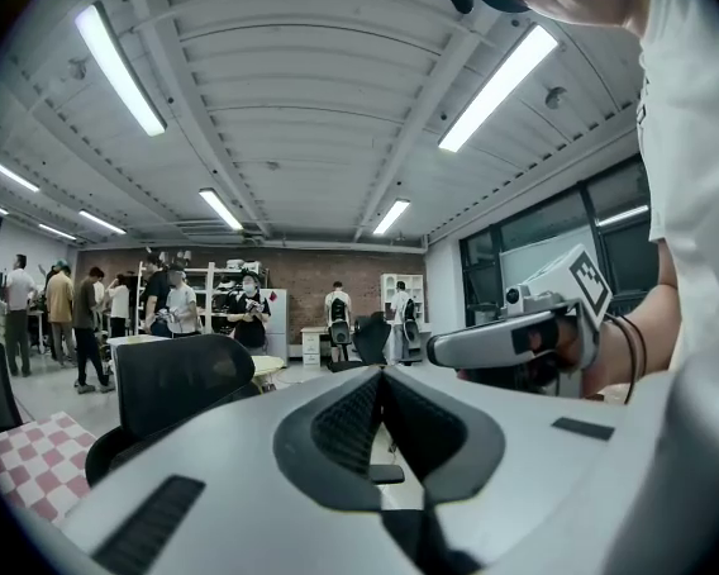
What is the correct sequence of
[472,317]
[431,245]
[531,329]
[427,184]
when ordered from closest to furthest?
1. [531,329]
2. [427,184]
3. [472,317]
4. [431,245]

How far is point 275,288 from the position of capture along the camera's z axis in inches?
163.54

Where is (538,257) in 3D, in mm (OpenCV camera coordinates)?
(2734, -418, 2210)

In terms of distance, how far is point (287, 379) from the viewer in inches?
118.59

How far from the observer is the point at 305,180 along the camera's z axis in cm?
239.5

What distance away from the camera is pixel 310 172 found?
223.5cm

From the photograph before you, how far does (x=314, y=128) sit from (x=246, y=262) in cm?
292.5

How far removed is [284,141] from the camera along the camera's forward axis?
1663 mm

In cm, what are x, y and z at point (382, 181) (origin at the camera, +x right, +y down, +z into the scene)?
(28.3, -133.9, 219.8)

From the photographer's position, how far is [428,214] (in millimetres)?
3411

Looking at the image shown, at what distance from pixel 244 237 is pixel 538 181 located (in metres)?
5.208

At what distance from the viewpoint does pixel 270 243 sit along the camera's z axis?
392.9 centimetres

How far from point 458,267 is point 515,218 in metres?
1.565

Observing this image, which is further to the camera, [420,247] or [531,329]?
[420,247]

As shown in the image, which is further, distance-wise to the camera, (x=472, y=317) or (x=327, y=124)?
(x=472, y=317)

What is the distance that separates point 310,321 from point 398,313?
77.85 inches

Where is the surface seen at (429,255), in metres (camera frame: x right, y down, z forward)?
(1.758, -0.803, 4.547)

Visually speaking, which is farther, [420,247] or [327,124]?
[420,247]

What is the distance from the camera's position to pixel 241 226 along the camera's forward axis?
9.497ft

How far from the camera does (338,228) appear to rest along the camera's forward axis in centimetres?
412.2

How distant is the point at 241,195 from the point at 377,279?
10.843 feet

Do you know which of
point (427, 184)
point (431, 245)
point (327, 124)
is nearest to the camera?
point (327, 124)

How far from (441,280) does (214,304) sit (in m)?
4.880
